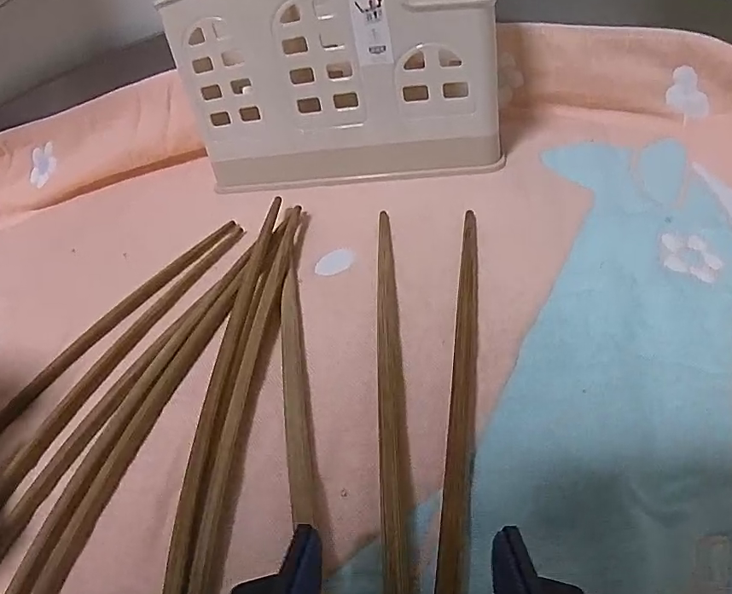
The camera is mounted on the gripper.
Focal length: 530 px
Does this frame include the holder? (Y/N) Y
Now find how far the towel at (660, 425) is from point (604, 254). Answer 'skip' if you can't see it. 0.099 meters
